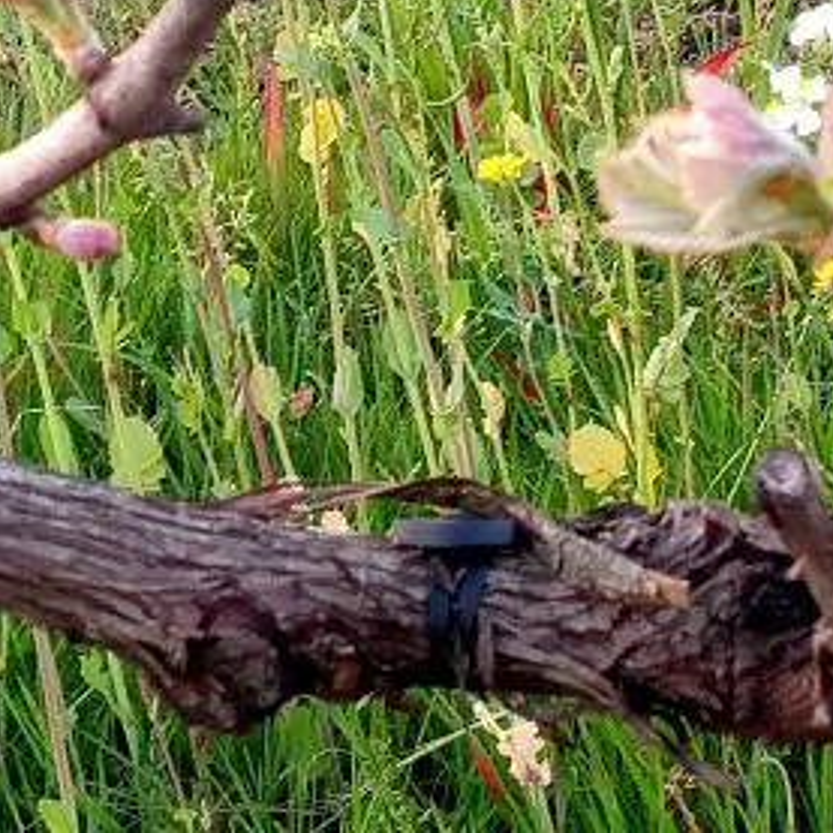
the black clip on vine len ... 3.0 centimetres
